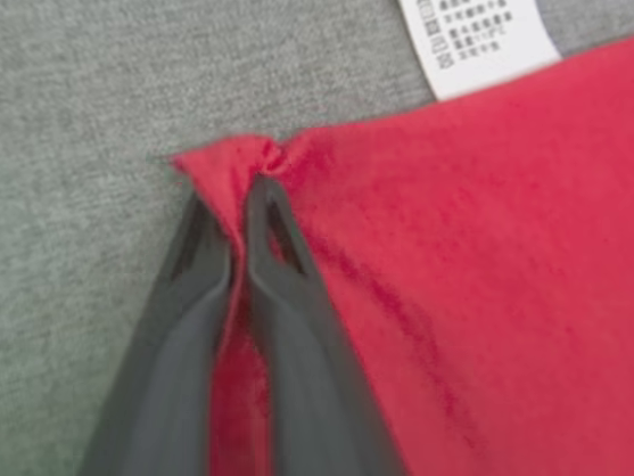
How far is the spot at pixel (614, 450) from the spot at pixel (220, 213)? (Unit: cm) Approximately 7.7 centimeters.
dist the red cloth at (550, 297) to the spot at pixel (369, 262)? (Unit: cm) Approximately 3.3 centimeters.
Guess how far the spot at pixel (427, 410) is from the lens. (Unit: cm) Approximately 9.7 centimeters.
Quick one: depth of the red cloth at (550, 297)? (Unit: cm) Approximately 10.3 centimeters.
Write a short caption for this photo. A dark gripper pinches the corner of a red cloth on a grey fabric surface.
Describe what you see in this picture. Two dark grey gripper fingers hold the bunched corner of a red cloth, with a white printed tag showing at the cloth's upper edge and grey woven fabric behind it.
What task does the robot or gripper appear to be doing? It seems to be handling a piece of red fabric by gripping its corner, perhaps to lift or fold it.
